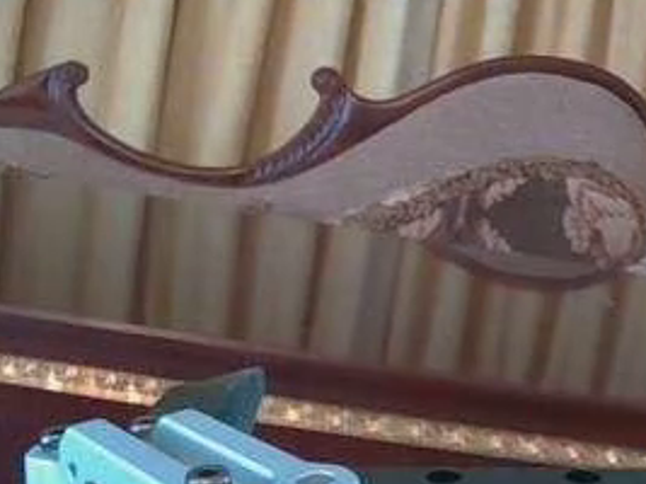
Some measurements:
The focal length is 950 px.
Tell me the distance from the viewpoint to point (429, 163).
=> 2.03m.
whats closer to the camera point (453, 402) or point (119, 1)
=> Point (453, 402).
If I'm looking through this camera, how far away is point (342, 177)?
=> 2.09m.
